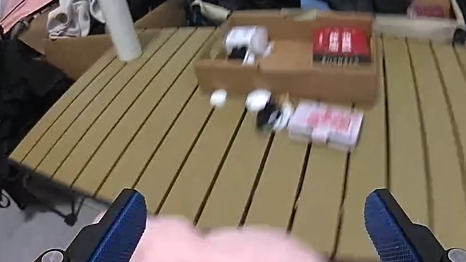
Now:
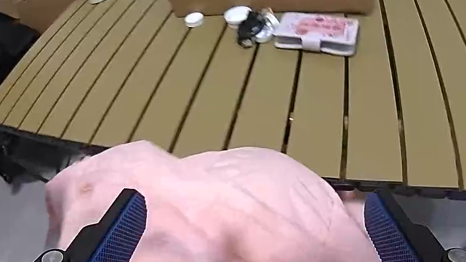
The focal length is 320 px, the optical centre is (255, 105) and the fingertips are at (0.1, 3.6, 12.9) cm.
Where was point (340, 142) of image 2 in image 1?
[335, 225]
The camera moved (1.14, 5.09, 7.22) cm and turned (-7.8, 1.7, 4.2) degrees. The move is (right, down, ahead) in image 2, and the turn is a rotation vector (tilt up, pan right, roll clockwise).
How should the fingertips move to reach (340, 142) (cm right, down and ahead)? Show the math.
Match in image 1: (335, 225)
Lens distortion: too large to triangulate
Estimated depth ≈ 30.2 cm
Right of the camera ≈ 8.2 cm
Down from the camera ≈ 3.6 cm
From the fingertips = (right, down, depth) - fingertips = (8.2, 3.6, 30.2) - (0.1, 3.6, 12.9) = (8.1, 0.0, 17.3) cm
Would closing now pinch that exact spot? no
